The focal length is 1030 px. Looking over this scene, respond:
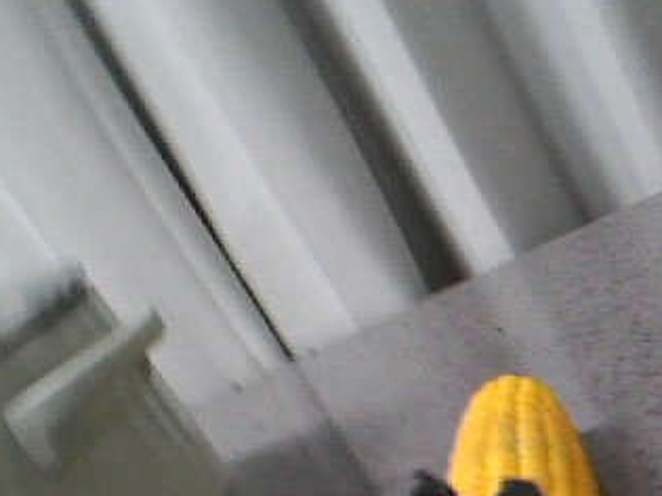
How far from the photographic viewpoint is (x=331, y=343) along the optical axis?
72.2 centimetres

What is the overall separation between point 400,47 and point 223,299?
22.4cm

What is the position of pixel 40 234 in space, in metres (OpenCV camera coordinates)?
(-0.201, -0.009, 0.762)

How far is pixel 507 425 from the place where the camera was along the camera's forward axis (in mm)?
323

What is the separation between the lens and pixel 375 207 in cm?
71.9

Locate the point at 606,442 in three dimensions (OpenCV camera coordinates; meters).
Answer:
(0.105, 0.074, 0.382)

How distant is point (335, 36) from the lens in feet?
2.289

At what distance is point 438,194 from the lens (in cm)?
69.8

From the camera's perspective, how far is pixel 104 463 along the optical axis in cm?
38.4

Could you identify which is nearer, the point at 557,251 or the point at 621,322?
the point at 621,322

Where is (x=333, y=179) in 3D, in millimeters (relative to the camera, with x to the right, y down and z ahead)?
(2, -47, 709)

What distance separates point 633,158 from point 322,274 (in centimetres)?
22.9

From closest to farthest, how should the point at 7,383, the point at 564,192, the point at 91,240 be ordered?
the point at 7,383
the point at 564,192
the point at 91,240

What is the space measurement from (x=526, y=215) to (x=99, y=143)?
0.296m

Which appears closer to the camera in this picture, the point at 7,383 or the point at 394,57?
the point at 7,383

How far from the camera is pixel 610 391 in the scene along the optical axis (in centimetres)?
42.0

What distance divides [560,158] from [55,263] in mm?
366

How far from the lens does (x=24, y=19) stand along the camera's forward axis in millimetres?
721

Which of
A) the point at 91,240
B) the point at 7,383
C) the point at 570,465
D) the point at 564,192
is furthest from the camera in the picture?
the point at 91,240

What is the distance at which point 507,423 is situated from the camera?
1.060 ft

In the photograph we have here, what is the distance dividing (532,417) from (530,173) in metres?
0.384

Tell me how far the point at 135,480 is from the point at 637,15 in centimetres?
42.6

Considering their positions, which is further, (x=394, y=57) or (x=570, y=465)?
(x=394, y=57)
